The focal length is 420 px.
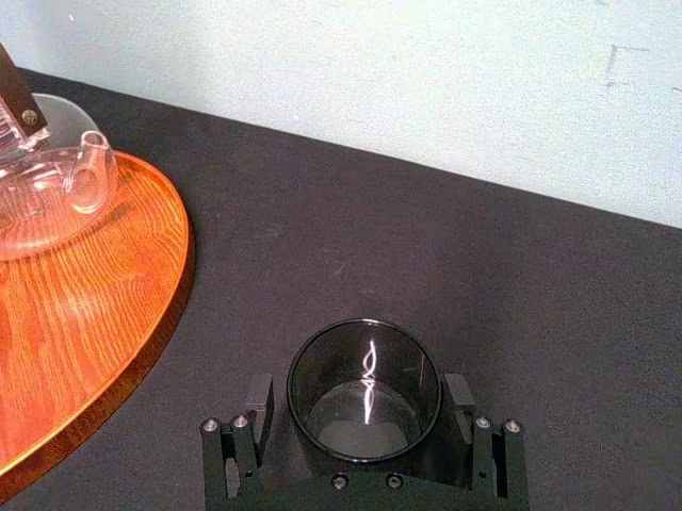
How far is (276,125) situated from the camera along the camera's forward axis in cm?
43.6

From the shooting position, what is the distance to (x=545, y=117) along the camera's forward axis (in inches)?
12.65

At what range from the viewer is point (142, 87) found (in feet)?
1.601

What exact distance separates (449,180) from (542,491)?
0.248 meters

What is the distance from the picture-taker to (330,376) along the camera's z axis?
21.8 centimetres

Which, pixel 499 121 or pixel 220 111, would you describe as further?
pixel 220 111

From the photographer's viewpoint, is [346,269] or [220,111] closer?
[346,269]

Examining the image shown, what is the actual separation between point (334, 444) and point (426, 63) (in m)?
0.285

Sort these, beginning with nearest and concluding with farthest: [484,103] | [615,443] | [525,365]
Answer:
[615,443] → [525,365] → [484,103]

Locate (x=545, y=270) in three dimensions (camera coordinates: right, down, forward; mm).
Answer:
(142, 6, 293)

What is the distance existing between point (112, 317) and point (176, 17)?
301 millimetres

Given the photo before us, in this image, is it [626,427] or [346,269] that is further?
[346,269]

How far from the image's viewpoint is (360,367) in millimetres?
220

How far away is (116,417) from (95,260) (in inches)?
5.18

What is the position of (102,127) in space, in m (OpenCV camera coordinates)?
(-0.261, -0.147, 0.451)

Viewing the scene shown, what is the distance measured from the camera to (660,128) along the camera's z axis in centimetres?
29.5

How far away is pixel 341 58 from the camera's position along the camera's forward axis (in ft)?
1.170

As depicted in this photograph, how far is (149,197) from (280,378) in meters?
0.211

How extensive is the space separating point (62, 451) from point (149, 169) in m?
0.234

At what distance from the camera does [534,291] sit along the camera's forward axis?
0.281 meters

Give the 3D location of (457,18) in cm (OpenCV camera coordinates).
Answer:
(8.2, -17.6, 30.0)

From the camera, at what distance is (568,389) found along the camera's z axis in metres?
0.233

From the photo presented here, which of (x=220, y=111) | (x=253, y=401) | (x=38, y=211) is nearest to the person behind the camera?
(x=253, y=401)
